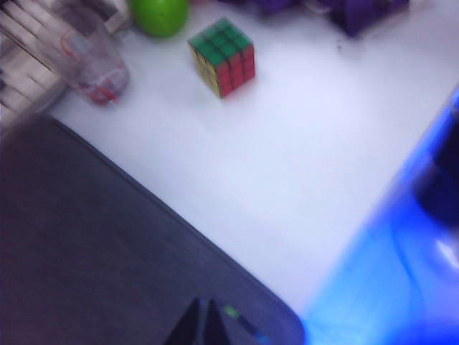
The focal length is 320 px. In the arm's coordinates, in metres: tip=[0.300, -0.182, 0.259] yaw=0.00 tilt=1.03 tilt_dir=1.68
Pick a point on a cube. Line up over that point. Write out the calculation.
Cube: pixel (222, 50)
Spot straight below the gripper: (267, 339)
Error right in the picture ≈ -0.038 m
Error up in the picture ≈ 0.294 m
Picture right, in the arm's axes = (cos(yaw), sin(yaw)) = (cos(0.00), sin(0.00)) = (1.000, 0.000)
Picture up, in the arm's axes = (-sin(yaw), cos(yaw)) = (0.000, 1.000)
Move = error right · picture right + error up · picture up = -0.038 · (1.000, 0.000) + 0.294 · (0.000, 1.000) = (-0.038, 0.294) m
New position = tip + move = (0.300, -0.182) + (-0.038, 0.294) = (0.262, 0.112) m
Length of the move = √((-0.038)² + 0.294²) = 0.296 m
Lined up already (within 0.02 m)? 0.296 ≥ 0.02, so no
